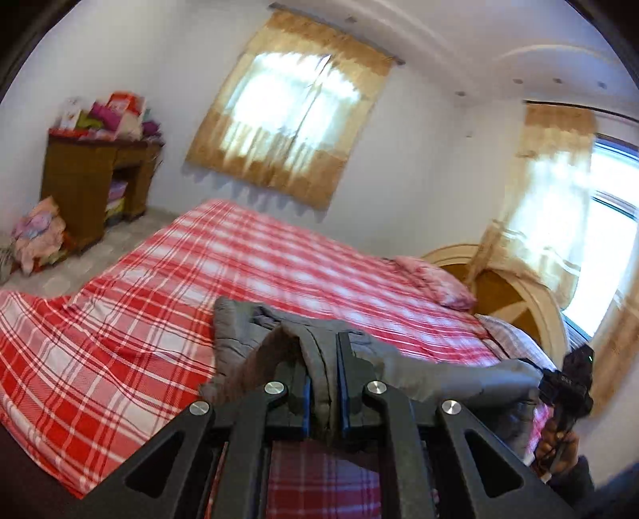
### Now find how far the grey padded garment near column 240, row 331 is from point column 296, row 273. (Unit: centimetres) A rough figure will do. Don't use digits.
Fifty-two centimetres.

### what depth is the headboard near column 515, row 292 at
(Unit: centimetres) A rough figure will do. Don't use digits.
One hundred twenty-six centimetres.

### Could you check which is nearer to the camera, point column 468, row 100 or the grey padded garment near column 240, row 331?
The grey padded garment near column 240, row 331.

